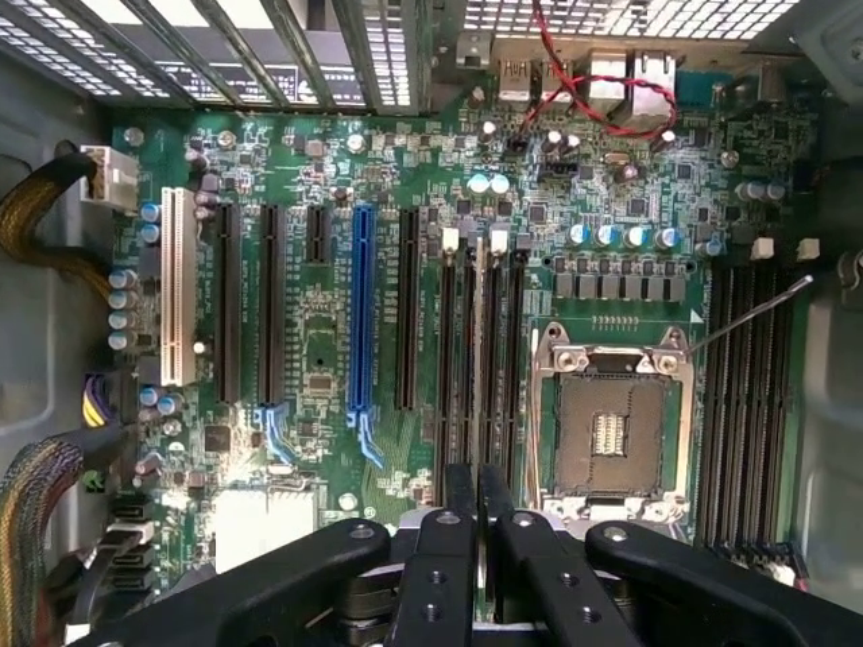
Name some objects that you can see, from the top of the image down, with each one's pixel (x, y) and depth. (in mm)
braided cable bundle: [22, 209]; 168 mm
black PCIe slot: [228, 219]; 226 mm
black RAM slot: [318, 221]; 229 mm
white PCI slot: [178, 235]; 222 mm
black PCIe slot: [518, 262]; 228 mm
black PCIe slot: [271, 275]; 229 mm
black PCIe slot: [494, 275]; 236 mm
green motherboard: [374, 294]; 239 mm
black RAM slot: [407, 326]; 236 mm
blue PCIe slot: [359, 407]; 232 mm
black PCIe slot: [442, 438]; 242 mm
black PCIe slot: [460, 449]; 243 mm

